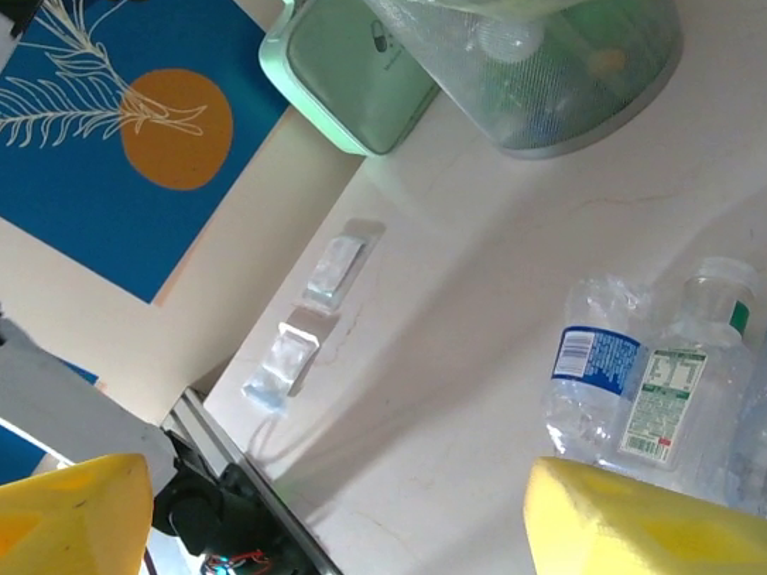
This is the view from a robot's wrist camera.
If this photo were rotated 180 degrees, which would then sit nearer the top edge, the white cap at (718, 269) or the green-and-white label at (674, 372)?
the green-and-white label
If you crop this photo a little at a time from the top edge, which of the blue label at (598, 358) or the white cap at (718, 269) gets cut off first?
the white cap
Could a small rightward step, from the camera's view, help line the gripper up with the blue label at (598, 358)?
yes
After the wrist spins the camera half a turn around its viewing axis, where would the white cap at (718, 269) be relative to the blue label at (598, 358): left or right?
left
